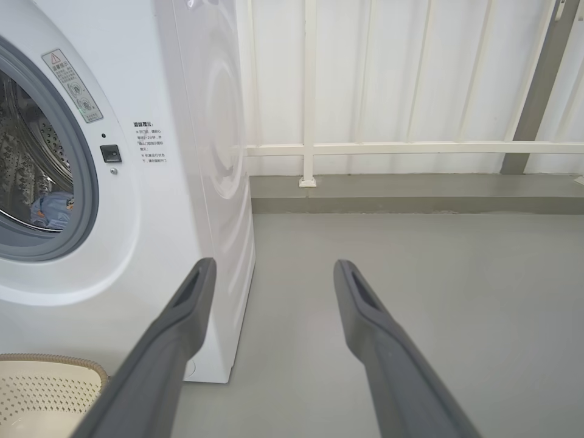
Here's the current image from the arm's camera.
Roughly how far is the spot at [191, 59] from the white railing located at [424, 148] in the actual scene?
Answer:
I'd say 98.0 cm.
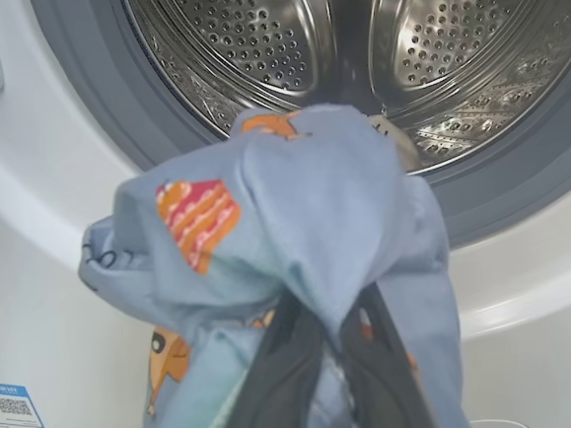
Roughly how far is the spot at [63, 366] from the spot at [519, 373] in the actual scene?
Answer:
I'd say 35.2 cm.
